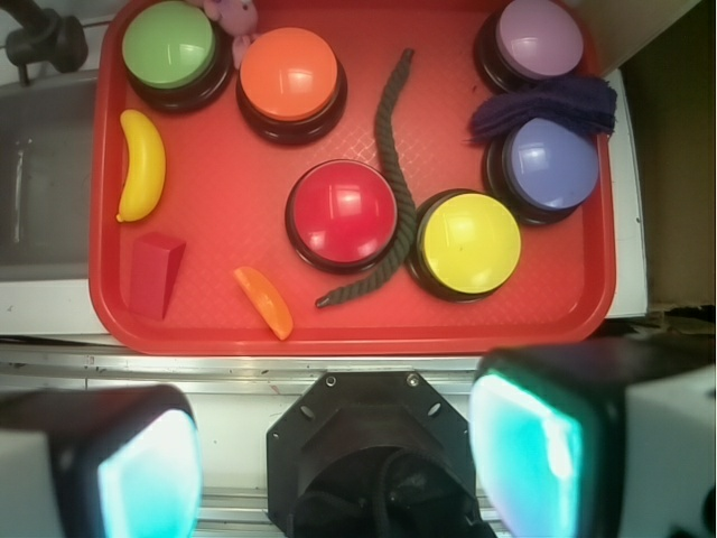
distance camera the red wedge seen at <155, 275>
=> It's about 27.1 cm away.
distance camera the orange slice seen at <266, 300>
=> It's about 26.3 cm away.
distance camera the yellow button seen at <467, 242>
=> It's about 26.0 cm away.
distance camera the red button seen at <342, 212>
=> It's about 25.4 cm away.
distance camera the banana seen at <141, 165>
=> It's about 27.1 cm away.
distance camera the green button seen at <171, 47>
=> It's about 26.0 cm away.
